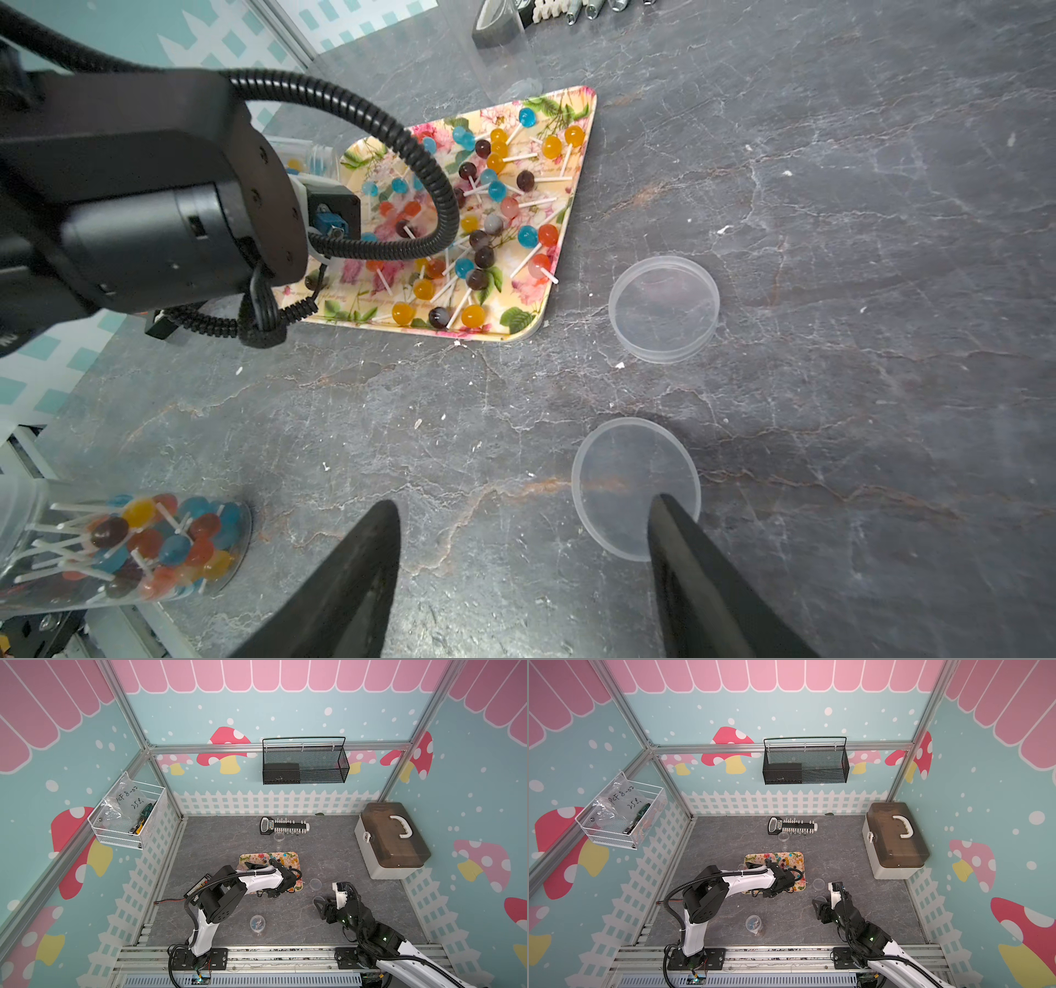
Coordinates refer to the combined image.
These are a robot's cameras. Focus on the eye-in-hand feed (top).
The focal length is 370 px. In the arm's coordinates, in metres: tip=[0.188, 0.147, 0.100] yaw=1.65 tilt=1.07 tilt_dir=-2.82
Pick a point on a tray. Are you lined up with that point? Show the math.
Tray: at (356, 310)
Where the gripper would land, going straight down: (601, 545)
Offset right in the image ≈ -0.188 m
Offset up in the image ≈ 0.160 m
Image right, in the arm's axes = (cos(yaw), sin(yaw)) = (cos(1.65), sin(1.65)) = (-0.079, 0.997)
Image up, in the arm's axes = (-sin(yaw), cos(yaw)) = (-0.997, -0.079)
Move = offset right × image right + offset up × image up = -0.188 × (-0.079, 0.997) + 0.160 × (-0.997, -0.079) = (-0.145, -0.200) m
New position = tip + move = (0.188, 0.147) + (-0.145, -0.200) = (0.043, -0.053) m
Length of the move = √((-0.145)² + (-0.200)²) = 0.247 m
Lined up (within 0.02 m)? 0.247 ≥ 0.02, so no
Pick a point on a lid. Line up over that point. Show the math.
Lid: at (623, 484)
Where the gripper would land, going straight down: (601, 545)
Offset right in the image ≈ 0.013 m
Offset up in the image ≈ 0.023 m
Image right, in the arm's axes = (cos(yaw), sin(yaw)) = (cos(1.65), sin(1.65)) = (-0.079, 0.997)
Image up, in the arm's axes = (-sin(yaw), cos(yaw)) = (-0.997, -0.079)
Move = offset right × image right + offset up × image up = 0.013 × (-0.079, 0.997) + 0.023 × (-0.997, -0.079) = (-0.024, 0.011) m
New position = tip + move = (0.188, 0.147) + (-0.024, 0.011) = (0.164, 0.158) m
Length of the move = √((-0.024)² + 0.011²) = 0.026 m
Lined up to begin with (within 0.02 m)? 0.026 ≥ 0.02, so no
